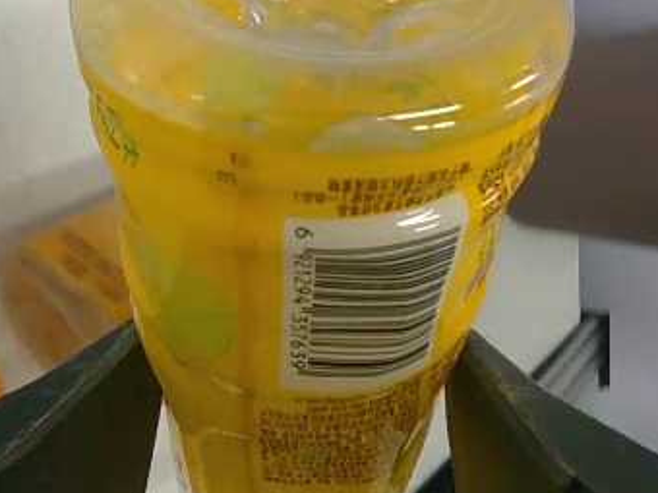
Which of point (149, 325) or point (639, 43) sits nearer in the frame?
point (149, 325)

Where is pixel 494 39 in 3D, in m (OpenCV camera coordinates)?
(0.020, -0.025, 0.090)

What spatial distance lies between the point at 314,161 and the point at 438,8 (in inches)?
1.22

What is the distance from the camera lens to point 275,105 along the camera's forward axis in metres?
0.080

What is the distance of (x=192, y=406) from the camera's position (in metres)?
0.122

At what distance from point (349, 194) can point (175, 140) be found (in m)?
0.020

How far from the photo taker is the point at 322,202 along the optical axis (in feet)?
0.278

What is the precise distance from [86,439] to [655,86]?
1.657ft

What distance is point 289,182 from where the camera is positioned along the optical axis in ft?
0.272

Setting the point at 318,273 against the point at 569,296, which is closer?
the point at 318,273

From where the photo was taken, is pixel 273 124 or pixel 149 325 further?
pixel 149 325

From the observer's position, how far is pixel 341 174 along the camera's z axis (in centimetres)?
8.2

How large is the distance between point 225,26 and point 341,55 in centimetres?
1.4

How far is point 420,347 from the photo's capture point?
0.362 ft

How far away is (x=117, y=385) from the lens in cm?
11.3

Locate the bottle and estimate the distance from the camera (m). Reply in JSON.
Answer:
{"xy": [314, 130], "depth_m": 0.080}

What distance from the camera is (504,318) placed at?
64.0cm

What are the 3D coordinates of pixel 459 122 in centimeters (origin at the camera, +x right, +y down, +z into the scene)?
(1.4, -1.3, 8.3)
